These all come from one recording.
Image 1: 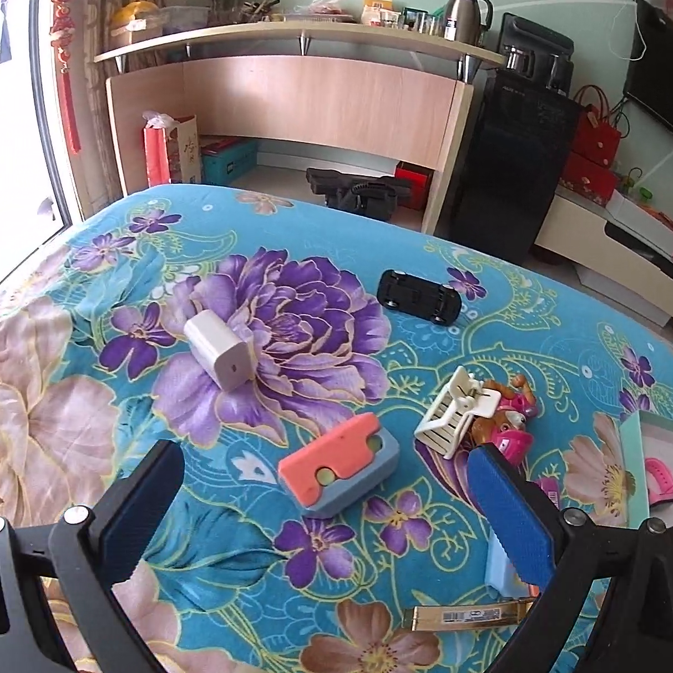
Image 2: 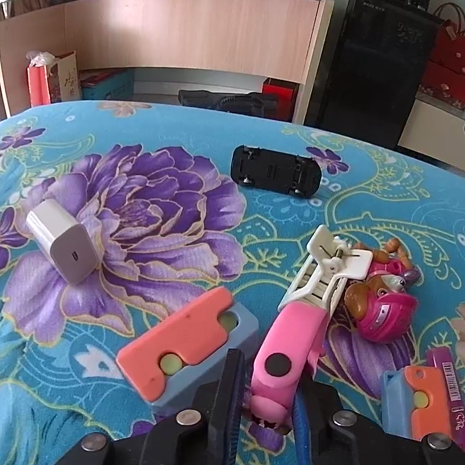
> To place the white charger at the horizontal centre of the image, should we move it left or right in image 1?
Right
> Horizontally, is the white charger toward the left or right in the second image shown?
Left
